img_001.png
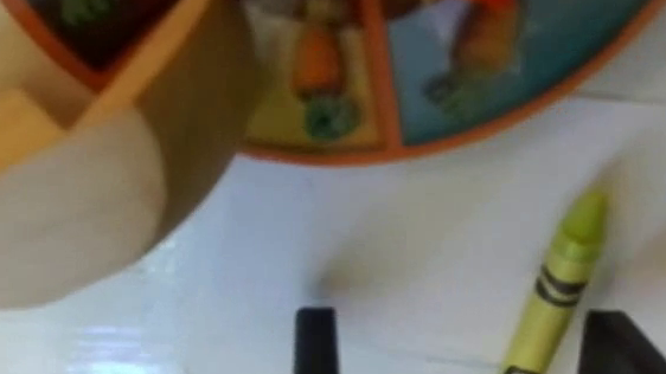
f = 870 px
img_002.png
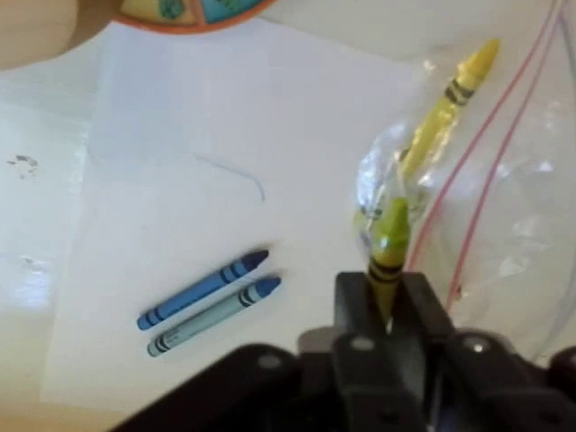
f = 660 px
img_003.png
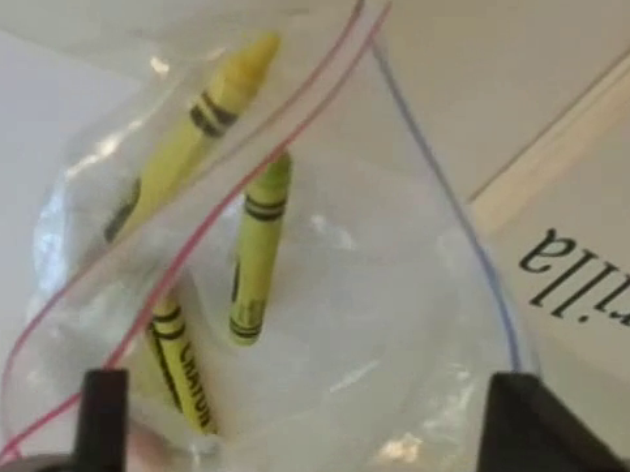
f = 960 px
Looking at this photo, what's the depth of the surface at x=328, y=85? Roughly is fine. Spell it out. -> Twenty-one centimetres
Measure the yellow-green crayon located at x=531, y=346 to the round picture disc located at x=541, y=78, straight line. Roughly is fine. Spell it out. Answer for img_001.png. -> Six centimetres
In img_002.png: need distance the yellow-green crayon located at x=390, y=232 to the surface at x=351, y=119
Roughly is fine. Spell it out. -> Ten centimetres
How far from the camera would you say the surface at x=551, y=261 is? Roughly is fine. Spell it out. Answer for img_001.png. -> Sixteen centimetres
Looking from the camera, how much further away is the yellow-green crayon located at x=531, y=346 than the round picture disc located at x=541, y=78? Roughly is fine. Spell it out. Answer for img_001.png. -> Four centimetres
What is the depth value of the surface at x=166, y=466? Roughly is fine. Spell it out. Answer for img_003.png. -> Twenty-seven centimetres
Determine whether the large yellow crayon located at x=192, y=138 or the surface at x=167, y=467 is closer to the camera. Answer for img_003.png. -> The large yellow crayon located at x=192, y=138
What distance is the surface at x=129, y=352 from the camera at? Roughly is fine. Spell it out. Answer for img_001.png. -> Seventeen centimetres
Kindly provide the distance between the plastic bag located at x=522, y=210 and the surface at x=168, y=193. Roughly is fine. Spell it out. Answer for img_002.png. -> Fifteen centimetres
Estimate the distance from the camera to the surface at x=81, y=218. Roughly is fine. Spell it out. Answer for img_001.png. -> Eleven centimetres
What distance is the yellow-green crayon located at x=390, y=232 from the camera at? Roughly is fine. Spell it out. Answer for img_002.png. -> Sixteen centimetres
